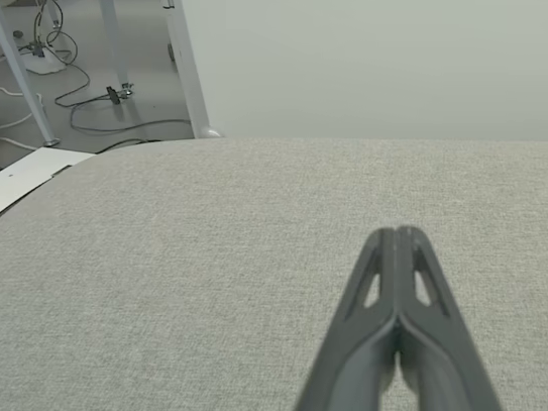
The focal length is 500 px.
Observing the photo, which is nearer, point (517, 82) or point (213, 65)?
point (517, 82)

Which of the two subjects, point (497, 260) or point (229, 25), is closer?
point (497, 260)

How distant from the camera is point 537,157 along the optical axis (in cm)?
39.9

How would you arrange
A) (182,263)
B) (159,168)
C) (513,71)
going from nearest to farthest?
(182,263)
(159,168)
(513,71)

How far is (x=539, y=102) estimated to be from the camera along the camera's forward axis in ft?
1.99

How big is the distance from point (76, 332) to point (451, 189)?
267 mm

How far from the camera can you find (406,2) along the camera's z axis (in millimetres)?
597

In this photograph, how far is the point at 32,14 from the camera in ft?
7.89

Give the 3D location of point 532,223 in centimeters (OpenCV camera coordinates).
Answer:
(17.6, 1.2, 31.1)

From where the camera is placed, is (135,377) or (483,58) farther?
(483,58)

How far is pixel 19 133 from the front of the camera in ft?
4.94

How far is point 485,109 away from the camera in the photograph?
2.097ft

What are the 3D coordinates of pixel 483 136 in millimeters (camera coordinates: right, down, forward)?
(299, -101, 662)

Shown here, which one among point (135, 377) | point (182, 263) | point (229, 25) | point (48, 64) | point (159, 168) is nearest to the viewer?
point (135, 377)

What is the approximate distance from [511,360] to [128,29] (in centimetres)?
242.2

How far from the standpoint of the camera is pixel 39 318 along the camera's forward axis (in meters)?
0.33

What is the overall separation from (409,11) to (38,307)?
51.6 cm

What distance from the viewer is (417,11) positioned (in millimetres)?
599

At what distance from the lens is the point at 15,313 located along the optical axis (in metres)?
0.33

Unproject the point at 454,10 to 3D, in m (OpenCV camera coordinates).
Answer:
(0.223, -0.245, 0.581)

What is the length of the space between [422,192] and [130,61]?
1.83 meters

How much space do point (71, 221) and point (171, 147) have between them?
137mm

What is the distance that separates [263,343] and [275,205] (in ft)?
0.43
